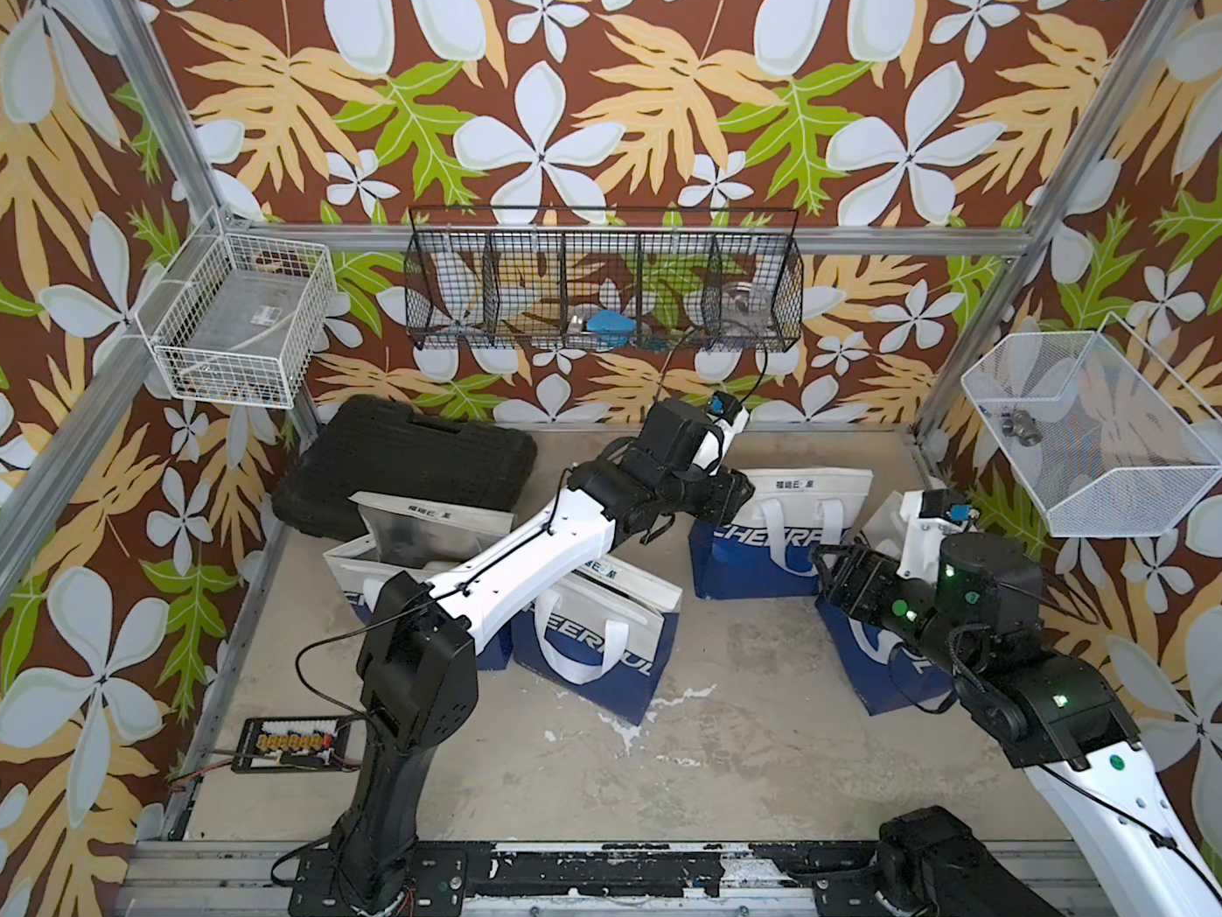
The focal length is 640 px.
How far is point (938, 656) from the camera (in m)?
0.550
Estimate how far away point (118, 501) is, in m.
0.749
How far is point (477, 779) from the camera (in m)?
0.835
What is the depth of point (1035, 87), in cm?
81.2
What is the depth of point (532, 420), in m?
1.277
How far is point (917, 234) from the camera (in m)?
0.953
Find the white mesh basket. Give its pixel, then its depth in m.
(1100, 438), 0.835 m
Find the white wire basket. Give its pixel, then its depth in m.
(236, 318), 0.864 m
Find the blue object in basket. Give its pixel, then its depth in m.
(610, 326), 0.966 m
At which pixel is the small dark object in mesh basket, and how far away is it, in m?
(1020, 423), 0.864 m
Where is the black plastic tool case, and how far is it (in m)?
(369, 447), 1.122 m
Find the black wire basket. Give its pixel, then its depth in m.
(509, 279), 0.997 m
